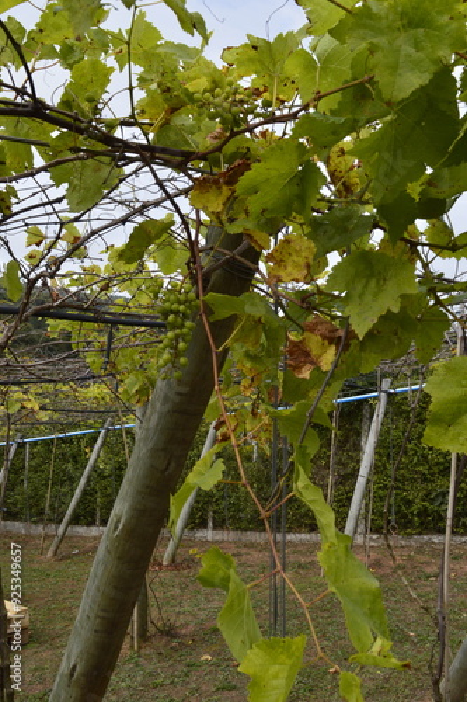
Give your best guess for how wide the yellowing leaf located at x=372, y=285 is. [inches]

4.4

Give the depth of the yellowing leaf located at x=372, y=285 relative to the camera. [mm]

1487

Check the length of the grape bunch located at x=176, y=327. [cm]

16.2

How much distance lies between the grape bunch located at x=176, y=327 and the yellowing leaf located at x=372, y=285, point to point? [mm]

360

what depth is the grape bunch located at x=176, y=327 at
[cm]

168.1

